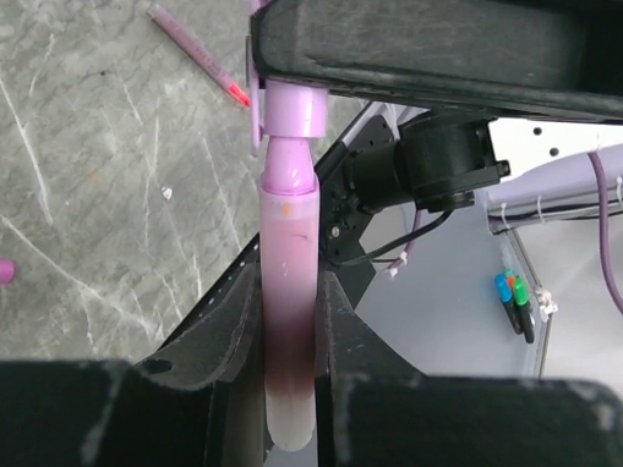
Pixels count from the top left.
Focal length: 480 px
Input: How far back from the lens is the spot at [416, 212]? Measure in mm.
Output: About 571 mm
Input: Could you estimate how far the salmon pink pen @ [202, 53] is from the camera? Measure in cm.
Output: About 37.4 cm
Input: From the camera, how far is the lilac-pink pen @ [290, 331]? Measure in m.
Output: About 0.119 m
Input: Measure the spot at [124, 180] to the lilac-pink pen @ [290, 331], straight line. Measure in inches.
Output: About 9.4 in
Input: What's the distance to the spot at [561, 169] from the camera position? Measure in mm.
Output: About 695 mm
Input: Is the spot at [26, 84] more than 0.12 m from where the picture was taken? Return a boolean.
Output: True
